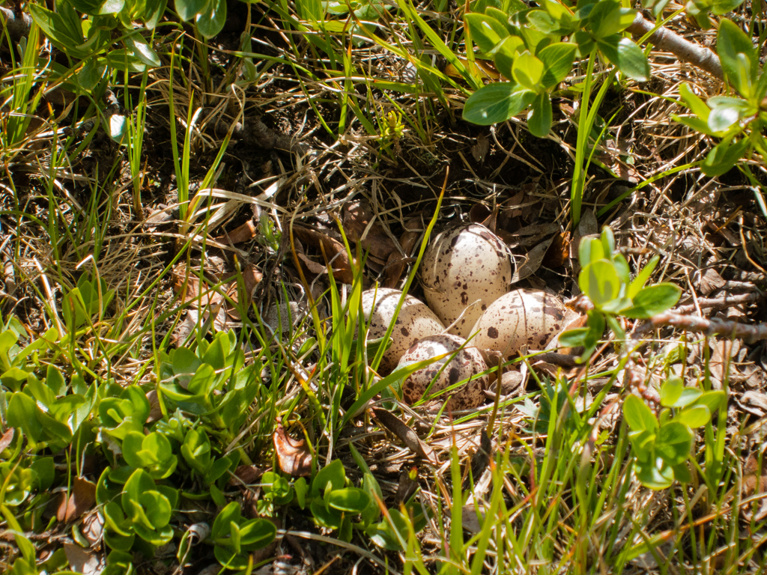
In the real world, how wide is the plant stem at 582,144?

3 millimeters.

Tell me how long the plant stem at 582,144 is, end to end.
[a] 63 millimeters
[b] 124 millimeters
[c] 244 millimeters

[a]

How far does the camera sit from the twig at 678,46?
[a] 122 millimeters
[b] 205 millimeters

[b]

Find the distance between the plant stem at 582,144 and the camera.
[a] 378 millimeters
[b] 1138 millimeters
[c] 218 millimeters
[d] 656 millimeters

[c]

